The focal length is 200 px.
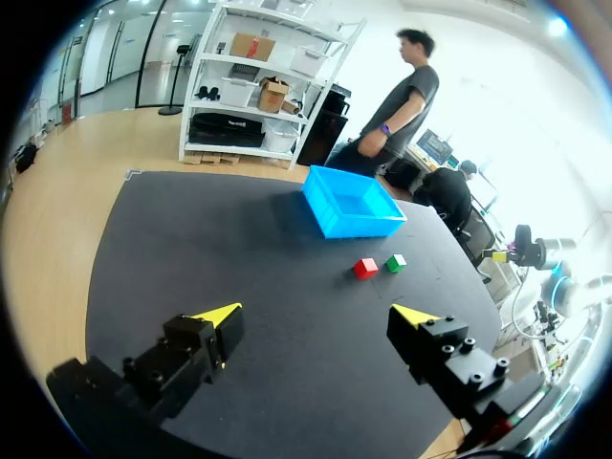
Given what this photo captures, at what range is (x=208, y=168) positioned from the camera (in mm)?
1493

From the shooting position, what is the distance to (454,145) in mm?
2628

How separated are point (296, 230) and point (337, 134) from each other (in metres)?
1.940

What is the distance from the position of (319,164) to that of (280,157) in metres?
0.561

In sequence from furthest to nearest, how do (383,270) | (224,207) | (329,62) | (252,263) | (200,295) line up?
1. (329,62)
2. (383,270)
3. (224,207)
4. (252,263)
5. (200,295)

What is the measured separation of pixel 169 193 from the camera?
308mm

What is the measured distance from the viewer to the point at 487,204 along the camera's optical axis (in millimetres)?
1975

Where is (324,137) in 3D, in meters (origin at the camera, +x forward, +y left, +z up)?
(1.969, -0.101, 1.029)

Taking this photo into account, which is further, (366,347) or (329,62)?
(329,62)

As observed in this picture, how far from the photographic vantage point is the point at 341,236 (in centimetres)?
42.8

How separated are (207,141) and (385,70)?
2.209m

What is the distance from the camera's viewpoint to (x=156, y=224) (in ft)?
0.836

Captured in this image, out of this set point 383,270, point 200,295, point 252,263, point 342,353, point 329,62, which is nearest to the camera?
point 200,295

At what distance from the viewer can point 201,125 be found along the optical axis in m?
1.341

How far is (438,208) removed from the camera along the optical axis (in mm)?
1671

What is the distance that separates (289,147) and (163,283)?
1.880 m

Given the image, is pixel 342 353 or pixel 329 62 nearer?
pixel 342 353

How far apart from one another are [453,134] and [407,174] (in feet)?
4.289

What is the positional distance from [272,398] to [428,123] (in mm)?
3663

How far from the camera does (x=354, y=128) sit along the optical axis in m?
2.268

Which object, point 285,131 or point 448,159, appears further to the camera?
point 448,159

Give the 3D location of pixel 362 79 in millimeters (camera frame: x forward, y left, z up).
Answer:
(1807, -561, 1811)

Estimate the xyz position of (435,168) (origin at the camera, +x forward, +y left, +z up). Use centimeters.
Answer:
(229.9, -164.7, 89.2)
